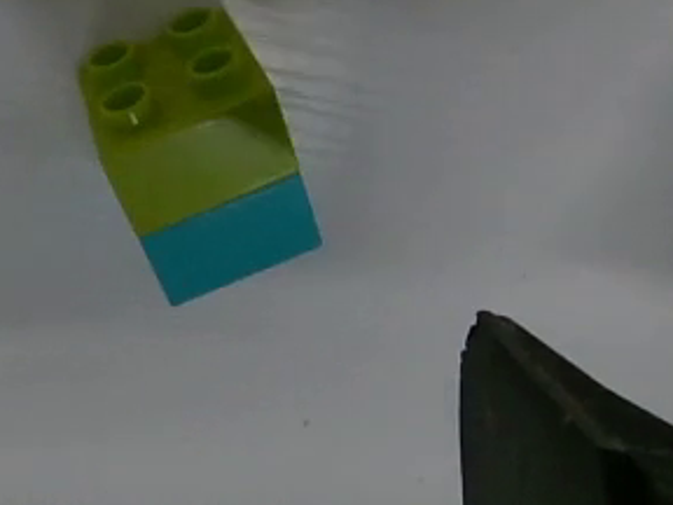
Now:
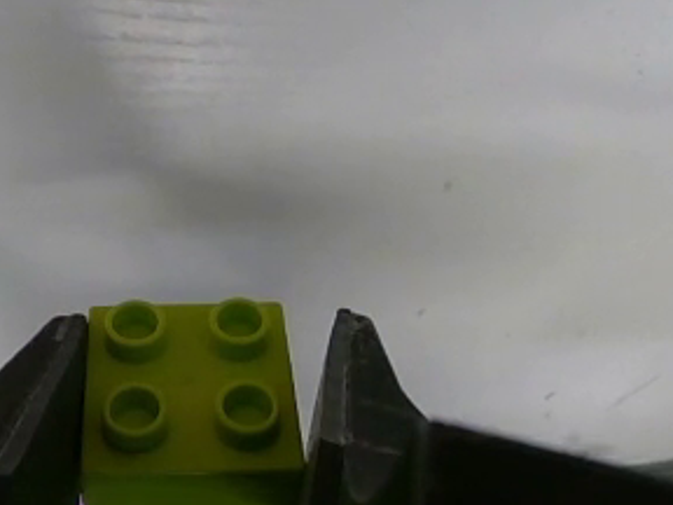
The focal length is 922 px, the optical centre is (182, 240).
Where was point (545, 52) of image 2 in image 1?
out of view
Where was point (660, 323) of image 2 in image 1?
out of view
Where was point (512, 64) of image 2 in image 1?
out of view
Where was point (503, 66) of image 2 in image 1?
out of view
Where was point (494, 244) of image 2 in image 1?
out of view
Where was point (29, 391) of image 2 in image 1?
on the gripper
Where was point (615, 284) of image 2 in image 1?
out of view
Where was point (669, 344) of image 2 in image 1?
out of view
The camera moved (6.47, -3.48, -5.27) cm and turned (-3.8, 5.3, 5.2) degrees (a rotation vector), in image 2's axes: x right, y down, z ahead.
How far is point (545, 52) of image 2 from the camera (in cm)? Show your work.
In image 1: out of view, so can't triangulate
Estimated depth ≈ 27.7 cm
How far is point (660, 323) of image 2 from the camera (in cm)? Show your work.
In image 1: out of view, so can't triangulate
Estimated depth ≈ 42.1 cm
